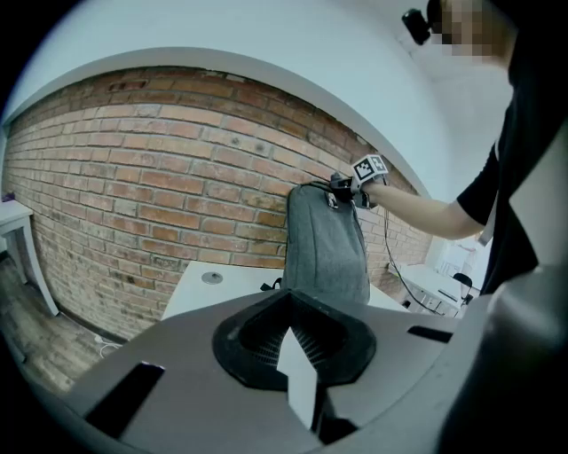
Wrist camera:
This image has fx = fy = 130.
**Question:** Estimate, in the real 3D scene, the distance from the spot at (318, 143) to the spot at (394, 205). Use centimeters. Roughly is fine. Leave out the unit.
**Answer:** 37

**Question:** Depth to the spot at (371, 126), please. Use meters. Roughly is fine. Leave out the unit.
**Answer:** 0.40

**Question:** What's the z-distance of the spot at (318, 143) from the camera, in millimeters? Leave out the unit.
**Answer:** 479

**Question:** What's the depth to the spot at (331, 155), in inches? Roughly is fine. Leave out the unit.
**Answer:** 20

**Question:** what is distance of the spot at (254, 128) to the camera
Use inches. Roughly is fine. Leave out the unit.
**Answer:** 15

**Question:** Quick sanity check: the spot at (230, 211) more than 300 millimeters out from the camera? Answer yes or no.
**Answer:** Yes

